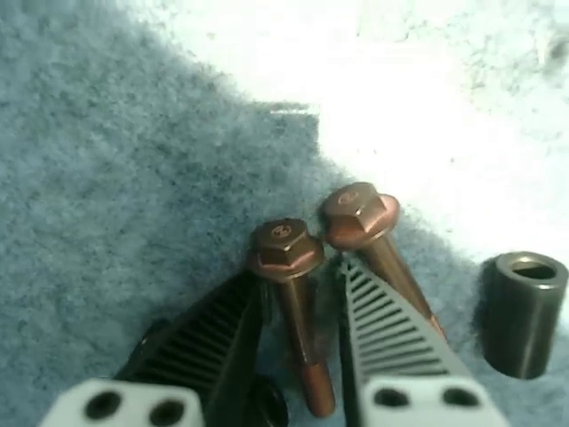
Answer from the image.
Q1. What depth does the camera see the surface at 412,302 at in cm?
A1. roughly 11.5 cm

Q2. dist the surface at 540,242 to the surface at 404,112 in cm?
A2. roughly 5.8 cm

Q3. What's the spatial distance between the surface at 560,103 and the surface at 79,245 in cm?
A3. roughly 13.6 cm

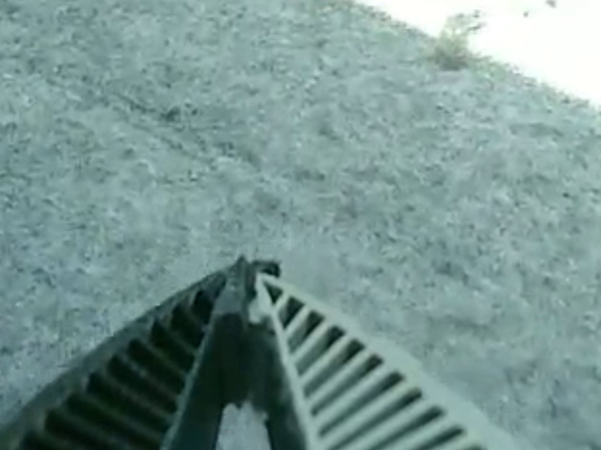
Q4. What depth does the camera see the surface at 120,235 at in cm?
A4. roughly 23.7 cm

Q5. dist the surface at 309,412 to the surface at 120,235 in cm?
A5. roughly 14.5 cm

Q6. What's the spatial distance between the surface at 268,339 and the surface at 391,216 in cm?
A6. roughly 13.6 cm

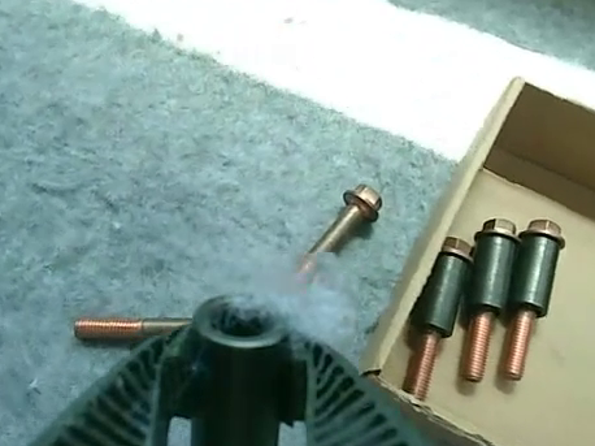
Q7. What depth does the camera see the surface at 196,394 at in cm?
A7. roughly 11.4 cm

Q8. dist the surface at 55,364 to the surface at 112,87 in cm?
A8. roughly 14.6 cm

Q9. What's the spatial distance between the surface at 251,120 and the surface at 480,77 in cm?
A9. roughly 13.0 cm

